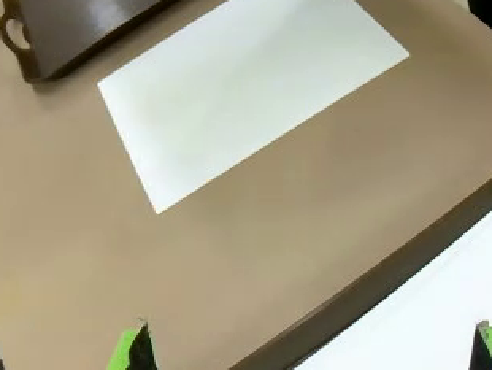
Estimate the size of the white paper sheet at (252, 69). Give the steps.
Physical size ≈ 29.4 cm
Edge pixels: (127, 148), (356, 4)
Size in the image = sqrt((356 - 127)^2 + (148 - 4)^2) = 271 px
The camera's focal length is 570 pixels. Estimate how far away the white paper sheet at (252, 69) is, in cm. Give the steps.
Depth = focal length * physical size / size in the image = 570 * 29.4 / 271 = 61.8 cm
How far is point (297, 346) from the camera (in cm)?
43.2
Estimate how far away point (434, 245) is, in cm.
44.5
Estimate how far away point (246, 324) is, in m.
0.47
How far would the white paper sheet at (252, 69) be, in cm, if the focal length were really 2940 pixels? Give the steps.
Depth = focal length * physical size / size in the image = 2940 * 29.4 / 271 = 319.0 cm
